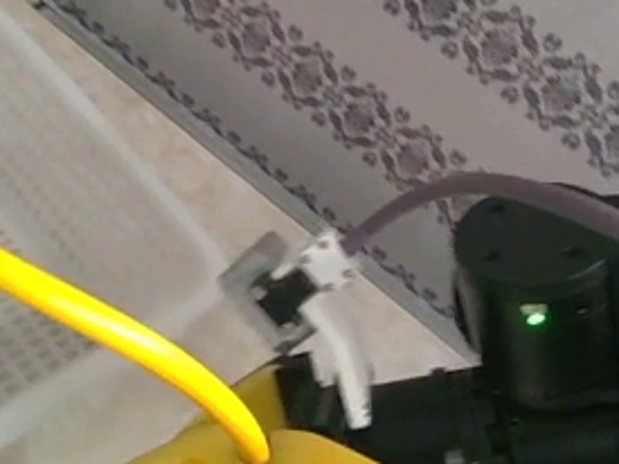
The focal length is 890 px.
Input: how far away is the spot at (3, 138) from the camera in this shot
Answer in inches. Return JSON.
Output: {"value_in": 24.2}
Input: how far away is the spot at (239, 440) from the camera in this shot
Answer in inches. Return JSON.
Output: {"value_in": 3.3}
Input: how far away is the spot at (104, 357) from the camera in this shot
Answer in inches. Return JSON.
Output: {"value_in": 18.6}
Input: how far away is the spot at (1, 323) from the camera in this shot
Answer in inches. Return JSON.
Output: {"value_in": 22.3}
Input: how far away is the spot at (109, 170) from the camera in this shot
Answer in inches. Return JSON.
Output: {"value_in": 22.8}
